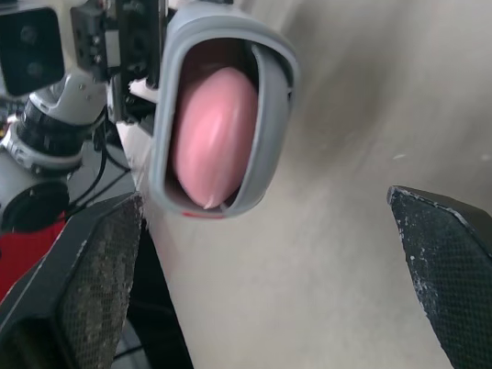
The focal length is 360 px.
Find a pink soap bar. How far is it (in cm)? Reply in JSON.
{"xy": [217, 106], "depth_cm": 10.2}
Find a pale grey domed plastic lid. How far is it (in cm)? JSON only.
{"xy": [201, 22], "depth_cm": 10.1}
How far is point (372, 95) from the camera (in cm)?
14.3
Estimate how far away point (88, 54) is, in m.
0.194
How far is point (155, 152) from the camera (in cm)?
11.1
